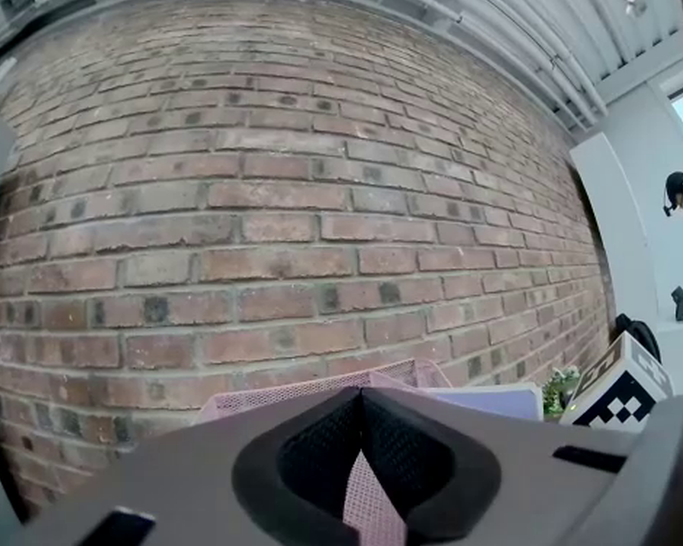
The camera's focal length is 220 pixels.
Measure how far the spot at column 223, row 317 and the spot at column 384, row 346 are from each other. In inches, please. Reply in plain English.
The Euclidean distance from the spot at column 223, row 317 to the spot at column 384, row 346 measures 10.0 in.

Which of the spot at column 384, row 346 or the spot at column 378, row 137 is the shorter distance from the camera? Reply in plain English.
Between the spot at column 378, row 137 and the spot at column 384, row 346, the nearer to the camera turns out to be the spot at column 384, row 346.

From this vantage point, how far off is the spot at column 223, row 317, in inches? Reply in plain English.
The range from the camera to the spot at column 223, row 317 is 11.7 in.

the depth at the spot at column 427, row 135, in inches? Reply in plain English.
The spot at column 427, row 135 lies at roughly 19.6 in from the camera.

